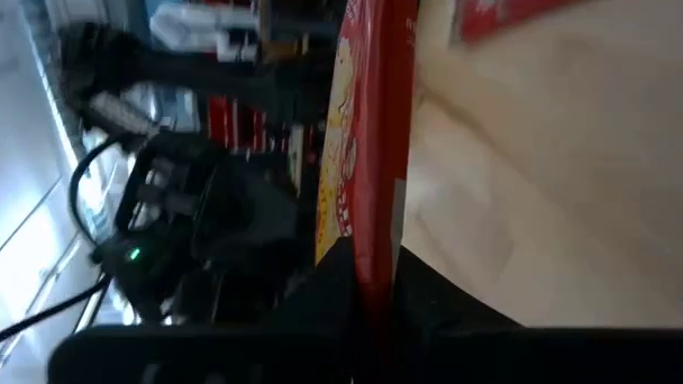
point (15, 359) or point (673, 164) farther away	Point (15, 359)
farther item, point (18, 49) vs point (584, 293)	Point (18, 49)
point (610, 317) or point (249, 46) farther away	Point (249, 46)
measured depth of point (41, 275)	3.61 m
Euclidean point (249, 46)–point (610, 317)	2.24 m
